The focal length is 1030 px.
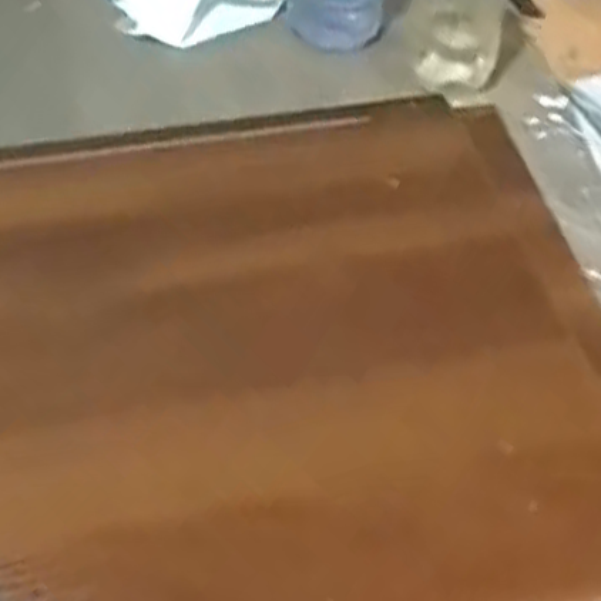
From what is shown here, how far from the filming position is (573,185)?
638mm

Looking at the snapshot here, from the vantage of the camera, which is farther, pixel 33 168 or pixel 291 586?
pixel 33 168

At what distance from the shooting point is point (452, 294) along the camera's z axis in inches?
21.90

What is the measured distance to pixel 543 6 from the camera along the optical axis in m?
0.776

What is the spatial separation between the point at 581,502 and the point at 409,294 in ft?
0.505

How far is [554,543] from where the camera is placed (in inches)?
17.30

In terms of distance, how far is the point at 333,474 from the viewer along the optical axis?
46.1 cm

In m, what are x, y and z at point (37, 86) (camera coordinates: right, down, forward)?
(-0.229, -0.187, 0.900)

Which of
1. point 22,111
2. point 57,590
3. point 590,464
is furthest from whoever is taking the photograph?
point 22,111

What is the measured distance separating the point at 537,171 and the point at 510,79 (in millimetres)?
103

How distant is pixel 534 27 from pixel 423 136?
198 millimetres

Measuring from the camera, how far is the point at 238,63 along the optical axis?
0.716m

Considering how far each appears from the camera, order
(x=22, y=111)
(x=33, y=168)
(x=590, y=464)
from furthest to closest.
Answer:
(x=22, y=111)
(x=33, y=168)
(x=590, y=464)

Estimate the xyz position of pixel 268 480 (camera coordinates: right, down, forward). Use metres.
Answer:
(-0.014, 0.078, 0.452)

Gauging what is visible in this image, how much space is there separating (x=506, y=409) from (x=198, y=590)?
0.167m

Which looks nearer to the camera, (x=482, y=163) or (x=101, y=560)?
(x=101, y=560)

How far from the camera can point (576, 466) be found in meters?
0.463

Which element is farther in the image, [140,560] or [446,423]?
[446,423]

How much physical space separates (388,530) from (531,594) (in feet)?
0.212

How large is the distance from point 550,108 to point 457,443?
0.307m

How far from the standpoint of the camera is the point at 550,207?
60.8 cm

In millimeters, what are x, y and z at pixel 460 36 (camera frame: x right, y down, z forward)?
(104, -172, 662)

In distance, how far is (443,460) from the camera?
18.33 inches
